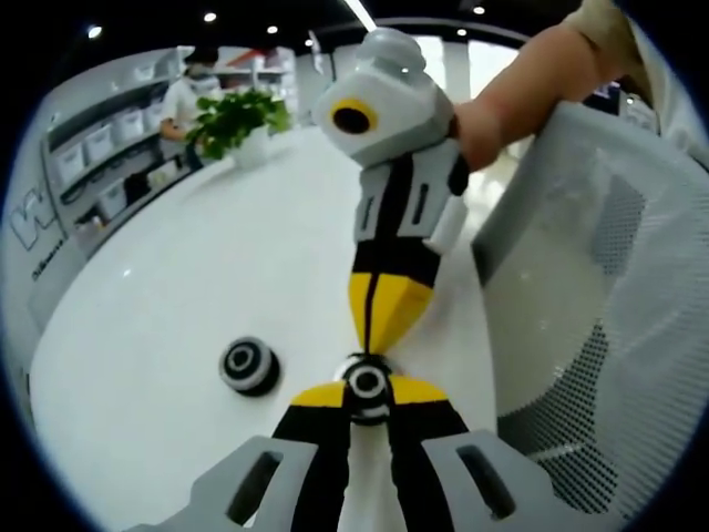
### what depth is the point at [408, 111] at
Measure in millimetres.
Around 102 millimetres.

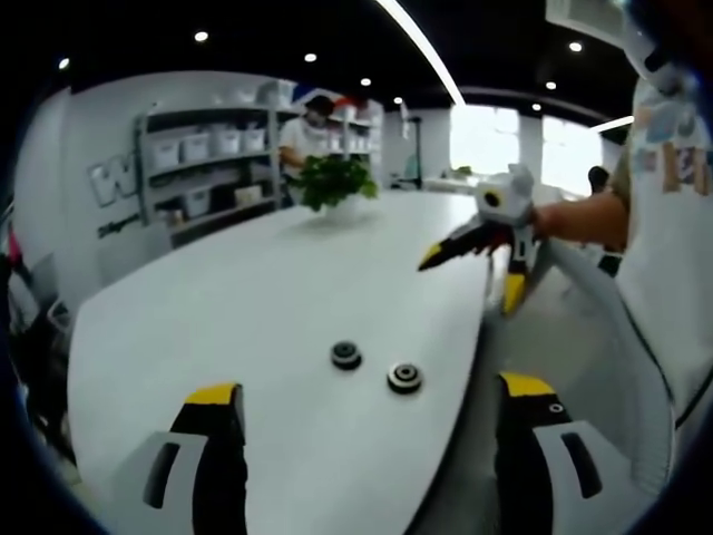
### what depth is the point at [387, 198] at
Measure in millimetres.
Around 1556 millimetres.

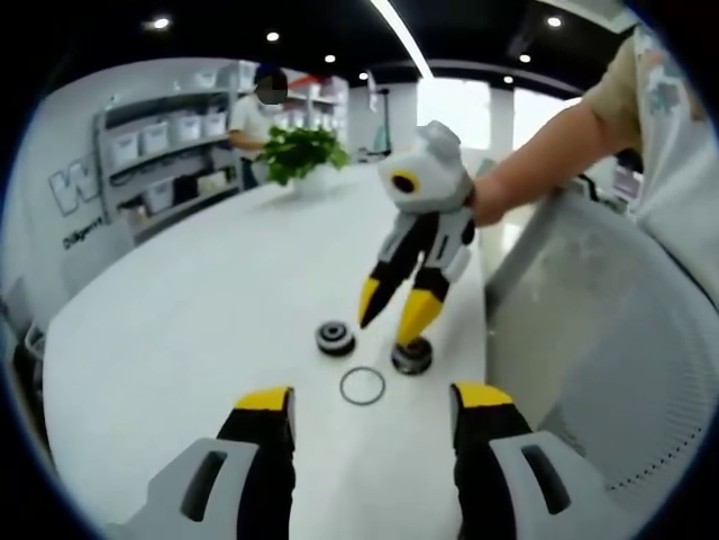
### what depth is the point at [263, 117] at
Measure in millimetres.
Around 1328 millimetres.

